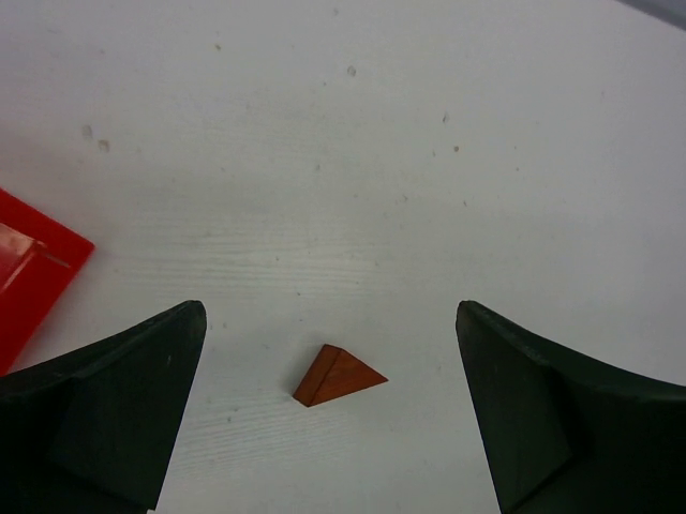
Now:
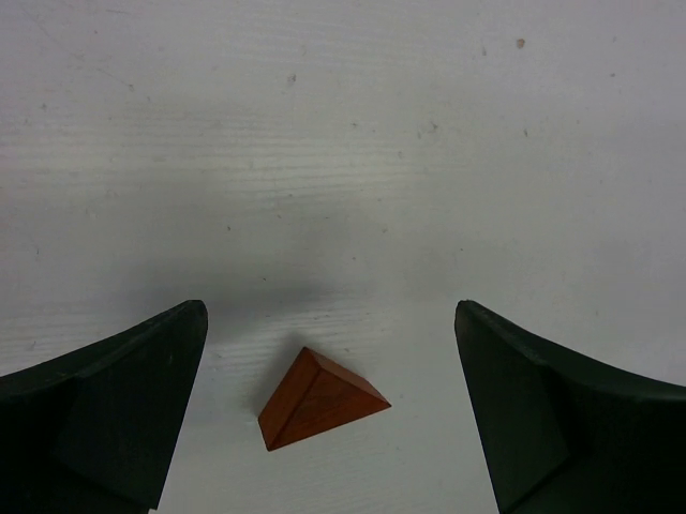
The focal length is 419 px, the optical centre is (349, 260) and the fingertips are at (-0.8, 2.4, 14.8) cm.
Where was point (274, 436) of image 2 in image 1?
[311, 395]
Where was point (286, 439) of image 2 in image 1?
[319, 398]
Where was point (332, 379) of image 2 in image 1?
[350, 357]
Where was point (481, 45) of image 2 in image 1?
[431, 149]
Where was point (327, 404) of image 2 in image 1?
[347, 374]
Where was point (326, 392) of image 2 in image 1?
[346, 365]
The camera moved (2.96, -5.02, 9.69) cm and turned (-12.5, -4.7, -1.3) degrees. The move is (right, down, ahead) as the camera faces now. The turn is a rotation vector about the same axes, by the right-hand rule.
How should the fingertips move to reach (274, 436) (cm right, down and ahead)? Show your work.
Match in image 1: (311, 395)
Lens distortion: small
Without the rotation = (311, 395) rotated by (12.5, 4.7, 1.3) degrees = (345, 298)
Parallax in y = 298 - 436 = -138 px
Pixels from centre = 298 - 260 = 38 px
Depth = (focal length * move down - pixels from centre * move ahead) / parallax = (419 * (-5.02) - 38 * 9.69) / (-138) = (-2103.38 - 368.22) / (-138) = -2471.6 / (-138) = 17.9 cm
Right of the camera = (x - centre x) * depth / focal length = (274 - 349) * 17.9 / 419 = -3.2 cm
Down from the camera = (y - centre y) * depth / focal length = (436 - 260) * 17.9 / 419 = 7.5 cm
From the fingertips = (right, down, depth) - fingertips = (-3.2, 7.5, 17.9) - (-0.8, 2.4, 14.8) = (-2.4, 5.1, 3.1) cm
Would the fingertips close on that exact spot? no
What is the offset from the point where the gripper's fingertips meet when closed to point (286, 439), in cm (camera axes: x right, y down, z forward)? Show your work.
Match in image 1: (319, 398)
Lens distortion: small
Without the rotation = (319, 398) rotated by (12.5, 4.7, 1.3) degrees = (352, 301)
Parallax in y = 301 - 439 = -138 px
Pixels from centre = 301 - 260 = 41 px
Depth = (focal length * move down - pixels from centre * move ahead) / parallax = (419 * (-5.02) - 41 * 9.69) / (-138) = (-2103.38 - 397.29) / (-138) = -2500.67 / (-138) = 18.1 cm
Right of the camera = (x - centre x) * depth / focal length = (286 - 349) * 18.1 / 419 = -2.7 cm
Down from the camera = (y - centre y) * depth / focal length = (439 - 260) * 18.1 / 419 = 7.7 cm
From the fingertips = (right, down, depth) - fingertips = (-2.7, 7.7, 18.1) - (-0.8, 2.4, 14.8) = (-1.9, 5.3, 3.3) cm
Would the fingertips close on that exact spot? no
